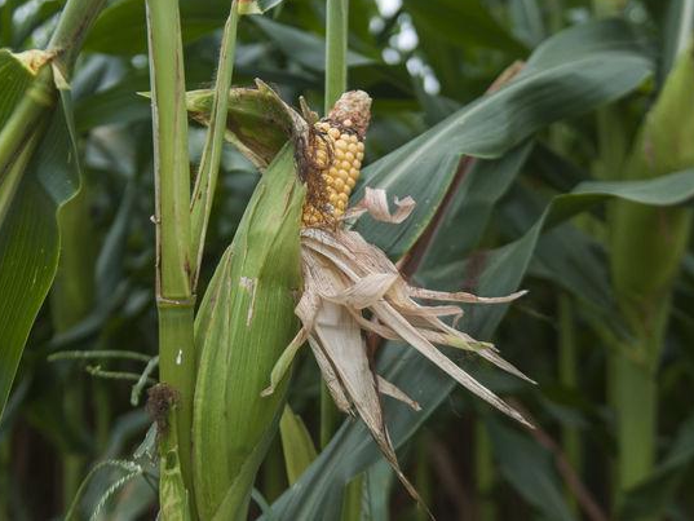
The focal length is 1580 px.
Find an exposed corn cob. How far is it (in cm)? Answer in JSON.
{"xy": [334, 159], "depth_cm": 89.1}
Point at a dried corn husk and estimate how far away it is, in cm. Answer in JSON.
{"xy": [367, 297], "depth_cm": 85.8}
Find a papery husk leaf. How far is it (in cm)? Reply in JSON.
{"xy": [381, 207], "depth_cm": 90.4}
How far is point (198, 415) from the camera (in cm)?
85.1
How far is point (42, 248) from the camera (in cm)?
95.1
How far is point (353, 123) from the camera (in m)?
0.902
